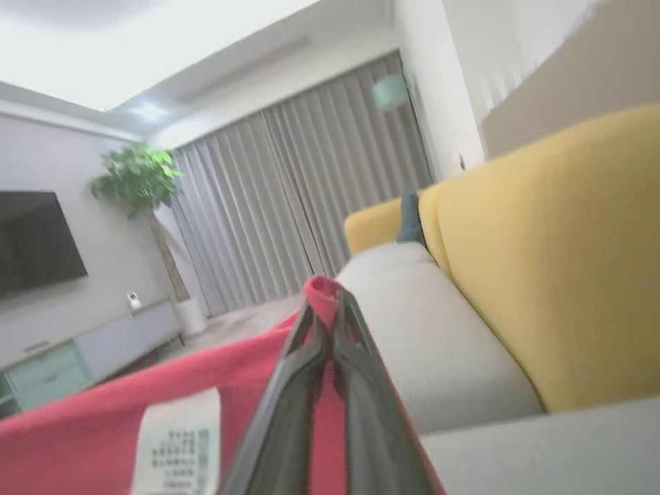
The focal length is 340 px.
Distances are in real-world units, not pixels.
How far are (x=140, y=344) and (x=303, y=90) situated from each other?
290.2 centimetres

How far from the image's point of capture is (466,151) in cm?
199.9

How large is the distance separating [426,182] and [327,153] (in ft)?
3.543

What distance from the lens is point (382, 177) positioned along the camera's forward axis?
365.9cm

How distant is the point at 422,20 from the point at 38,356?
306.1 cm

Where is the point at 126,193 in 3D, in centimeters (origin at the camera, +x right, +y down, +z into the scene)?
(-190.6, -50.9, 319.5)

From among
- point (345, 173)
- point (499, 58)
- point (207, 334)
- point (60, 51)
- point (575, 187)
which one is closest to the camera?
point (575, 187)

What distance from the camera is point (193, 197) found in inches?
158.95

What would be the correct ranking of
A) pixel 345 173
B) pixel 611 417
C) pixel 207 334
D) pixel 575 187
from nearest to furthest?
pixel 611 417 < pixel 575 187 < pixel 207 334 < pixel 345 173

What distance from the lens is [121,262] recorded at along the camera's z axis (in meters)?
3.144

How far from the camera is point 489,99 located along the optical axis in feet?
5.192

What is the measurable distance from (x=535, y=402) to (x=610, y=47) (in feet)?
2.159

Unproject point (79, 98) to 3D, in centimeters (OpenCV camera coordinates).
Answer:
(-226.8, -135.4, 309.5)

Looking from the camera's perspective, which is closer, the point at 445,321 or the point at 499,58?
the point at 445,321

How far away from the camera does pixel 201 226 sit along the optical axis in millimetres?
4060

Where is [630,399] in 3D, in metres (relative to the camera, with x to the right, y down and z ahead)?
(0.395, 0.199, 0.420)

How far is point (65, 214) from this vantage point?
2784 millimetres

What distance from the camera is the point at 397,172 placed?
3.622 meters

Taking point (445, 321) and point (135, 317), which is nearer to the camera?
point (445, 321)

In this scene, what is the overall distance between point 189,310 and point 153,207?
43.07 inches

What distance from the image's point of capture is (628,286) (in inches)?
16.07

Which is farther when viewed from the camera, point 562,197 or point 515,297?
point 515,297

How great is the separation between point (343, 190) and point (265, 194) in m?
0.885
